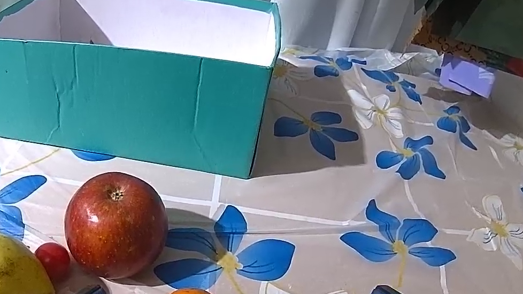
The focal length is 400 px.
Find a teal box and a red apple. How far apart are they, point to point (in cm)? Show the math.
Teal box: pixel (138, 71), depth ~ 29.3 cm
Red apple: pixel (117, 223), depth ~ 23.3 cm
Difference in the image plane ~ 11.3 cm
Depth difference = 29.3 - 23.3 = 6.0 cm
Distance = sqrt(difference in the image plane**2 + depth difference**2) = sqrt(11.3**2 + 6.0**2) = 12.8 cm
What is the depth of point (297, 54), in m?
0.596
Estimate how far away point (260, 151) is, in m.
0.395
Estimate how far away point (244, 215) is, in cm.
32.7
